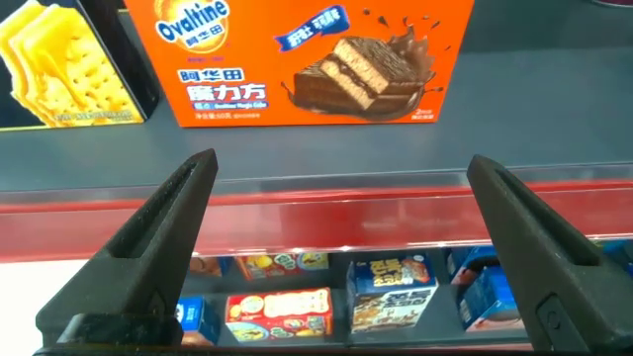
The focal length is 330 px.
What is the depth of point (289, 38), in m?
0.178
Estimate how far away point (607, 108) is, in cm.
22.8
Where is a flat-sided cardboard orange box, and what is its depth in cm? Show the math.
Position in the image: (297, 59)
Endpoints: (152, 63), (454, 63)
Size in the image = 454 - 152 = 302 px
True size: about 17.6 cm
Distance = focal length * true size / size in the image = 330 * 17.6 / 302 = 19.2 cm
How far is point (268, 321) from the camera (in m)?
0.439
